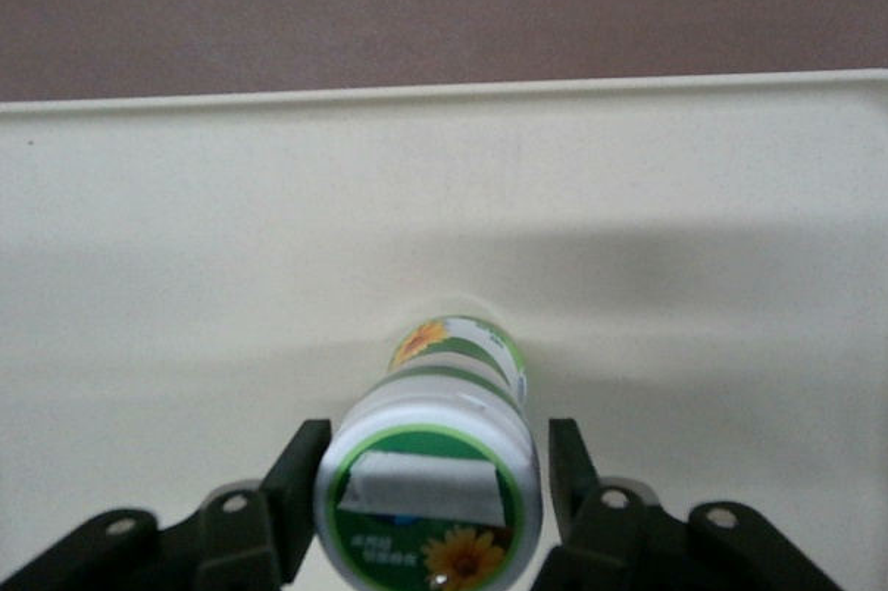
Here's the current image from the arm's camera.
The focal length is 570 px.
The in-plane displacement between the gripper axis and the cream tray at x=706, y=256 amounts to 3.6 in to the right and 1.6 in up.
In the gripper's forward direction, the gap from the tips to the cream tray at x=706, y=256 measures 2.2 in.
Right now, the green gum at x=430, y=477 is 1.1 in from the gripper tips.
